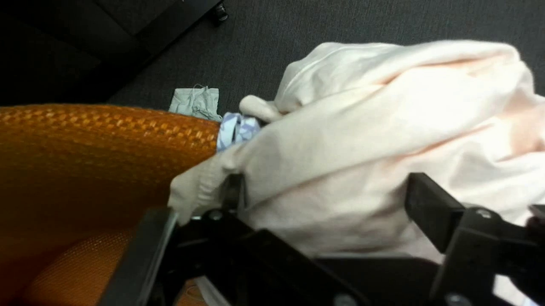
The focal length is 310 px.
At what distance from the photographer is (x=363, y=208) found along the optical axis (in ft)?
0.45

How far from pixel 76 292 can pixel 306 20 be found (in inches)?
34.85

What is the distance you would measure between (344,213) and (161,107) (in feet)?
2.90

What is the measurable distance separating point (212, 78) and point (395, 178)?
867mm

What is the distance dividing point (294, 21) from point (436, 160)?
2.992ft

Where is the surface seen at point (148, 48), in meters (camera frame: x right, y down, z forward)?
(-0.365, -0.309, 0.906)

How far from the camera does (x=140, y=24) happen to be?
35.80 inches

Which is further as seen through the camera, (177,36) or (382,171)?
(177,36)

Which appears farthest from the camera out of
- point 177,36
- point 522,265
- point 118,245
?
point 177,36

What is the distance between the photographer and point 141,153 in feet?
0.57

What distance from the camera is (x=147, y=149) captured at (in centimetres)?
17.5

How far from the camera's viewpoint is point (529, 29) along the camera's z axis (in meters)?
1.07

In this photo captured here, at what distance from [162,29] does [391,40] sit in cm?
70.7

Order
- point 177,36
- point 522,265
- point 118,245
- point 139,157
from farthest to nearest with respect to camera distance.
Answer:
point 177,36 → point 118,245 → point 139,157 → point 522,265

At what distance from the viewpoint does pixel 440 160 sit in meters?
0.14

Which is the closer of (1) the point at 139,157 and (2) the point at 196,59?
(1) the point at 139,157

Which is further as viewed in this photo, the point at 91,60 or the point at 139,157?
the point at 91,60

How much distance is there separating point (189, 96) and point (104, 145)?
31.57 inches

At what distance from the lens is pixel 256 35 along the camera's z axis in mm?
942

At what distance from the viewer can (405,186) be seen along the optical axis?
142mm

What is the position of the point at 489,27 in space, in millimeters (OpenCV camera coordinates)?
(722, -428, 1050)

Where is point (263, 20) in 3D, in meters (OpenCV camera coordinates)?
(-0.033, -0.405, 0.939)

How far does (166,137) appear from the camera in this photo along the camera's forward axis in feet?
0.58
